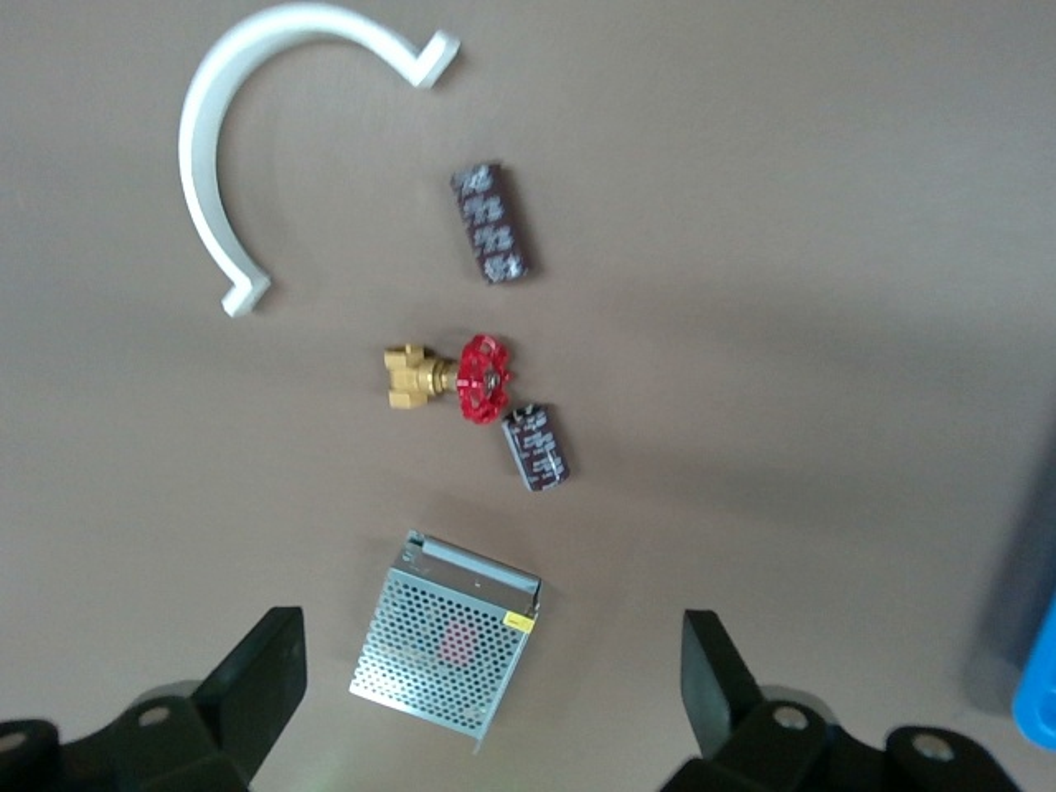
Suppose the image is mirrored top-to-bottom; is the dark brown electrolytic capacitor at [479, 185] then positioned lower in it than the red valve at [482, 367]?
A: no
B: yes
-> B
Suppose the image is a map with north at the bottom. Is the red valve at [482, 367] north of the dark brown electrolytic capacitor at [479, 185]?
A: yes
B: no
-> A
